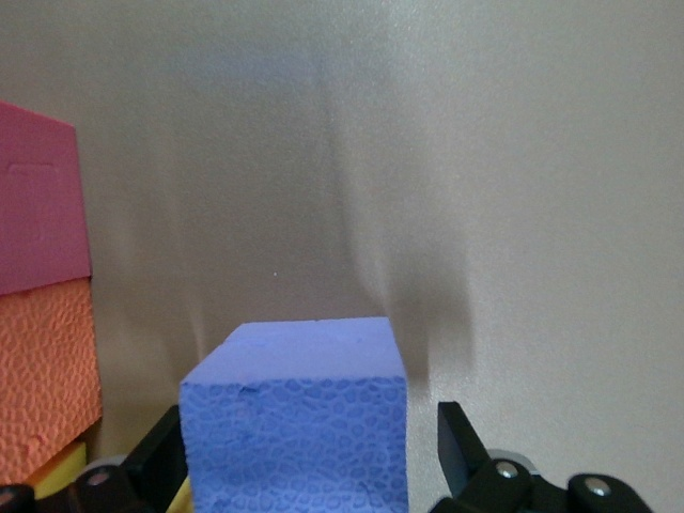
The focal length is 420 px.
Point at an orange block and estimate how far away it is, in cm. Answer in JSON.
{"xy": [50, 403], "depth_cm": 14.4}
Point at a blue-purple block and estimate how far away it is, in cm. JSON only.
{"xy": [293, 410], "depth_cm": 10.6}
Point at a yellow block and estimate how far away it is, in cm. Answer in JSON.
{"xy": [60, 470], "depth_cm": 15.4}
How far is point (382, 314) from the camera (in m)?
0.166
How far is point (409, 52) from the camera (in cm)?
15.7
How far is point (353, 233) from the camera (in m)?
0.163
